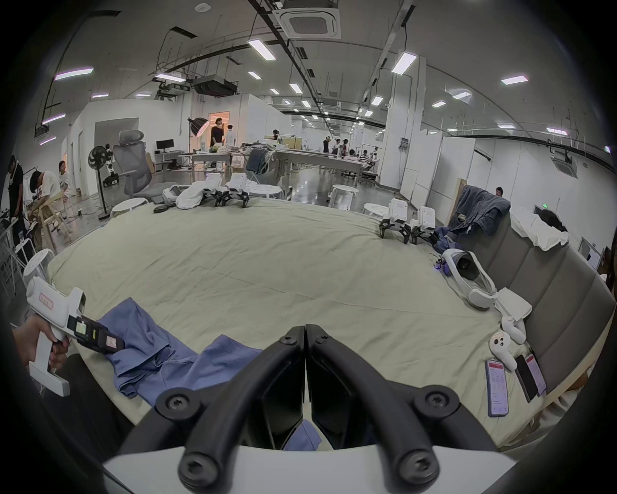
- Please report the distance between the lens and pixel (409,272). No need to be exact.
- 0.57 meters
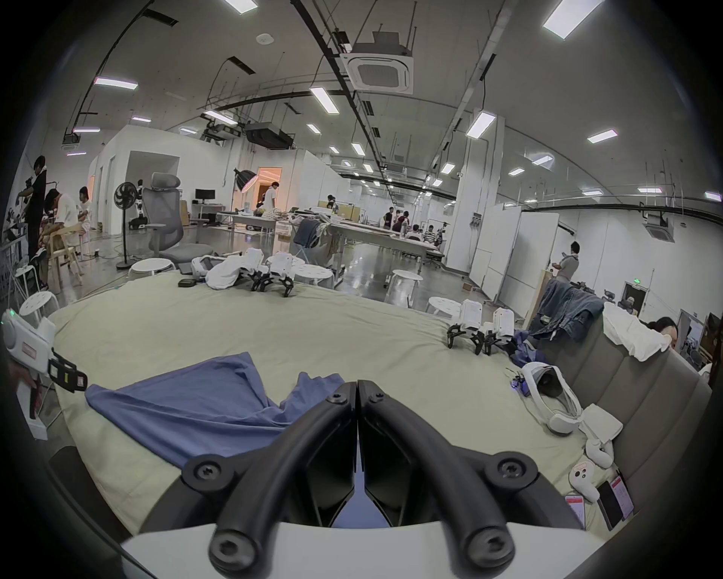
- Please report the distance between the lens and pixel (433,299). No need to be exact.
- 1.43 meters
